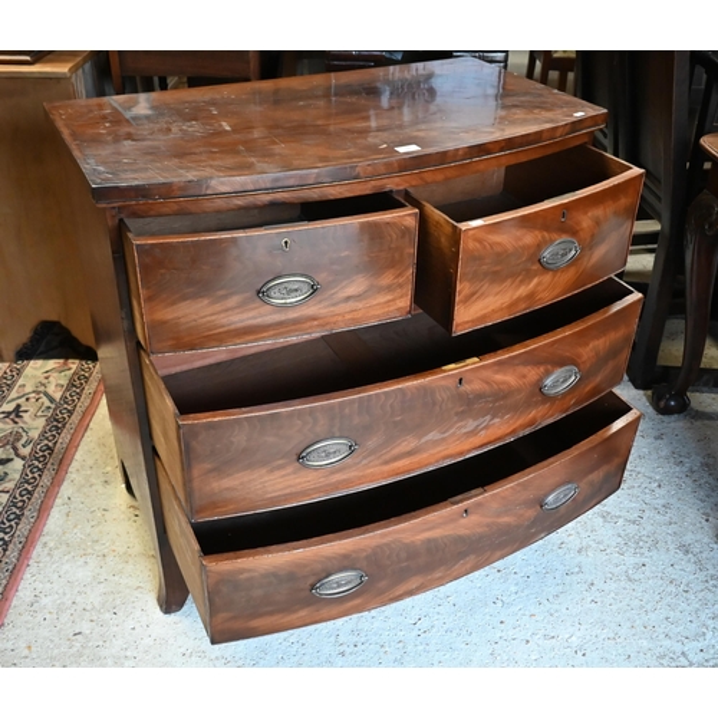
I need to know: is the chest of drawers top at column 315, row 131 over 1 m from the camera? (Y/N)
Y.
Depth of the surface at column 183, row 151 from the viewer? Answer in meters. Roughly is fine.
About 2.2 m.
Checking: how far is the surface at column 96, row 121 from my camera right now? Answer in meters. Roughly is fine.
2.4 m from the camera.
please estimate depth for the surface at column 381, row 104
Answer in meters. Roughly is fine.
Roughly 2.5 m.
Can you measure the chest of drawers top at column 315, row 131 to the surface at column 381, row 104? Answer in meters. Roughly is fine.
Straight line: 0.2 m.
